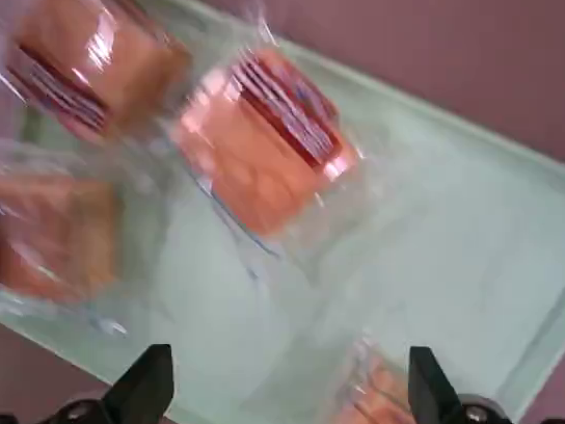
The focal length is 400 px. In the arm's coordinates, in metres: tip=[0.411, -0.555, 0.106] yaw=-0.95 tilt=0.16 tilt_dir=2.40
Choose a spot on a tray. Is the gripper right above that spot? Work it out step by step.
Tray: at (510, 243)
Spot straight below the gripper: (329, 274)
Error right in the image ≈ 0.106 m
Error up in the image ≈ 0.024 m
Image right, in the arm's axes = (cos(yaw), sin(yaw)) = (cos(-0.95), sin(-0.95)) = (0.582, -0.813)
Image up, in the arm's axes = (-sin(yaw), cos(yaw)) = (0.813, 0.582)
Move = error right × image right + error up × image up = 0.106 × (0.582, -0.813) + 0.024 × (0.813, 0.582) = (0.081, -0.072) m
Target = tip + move = (0.411, -0.555) + (0.081, -0.072) = (0.492, -0.627) m
Distance to move = √(0.081² + (-0.072)²) = 0.108 m
Lined up (within 0.02 m)? 0.108 ≥ 0.02, so no
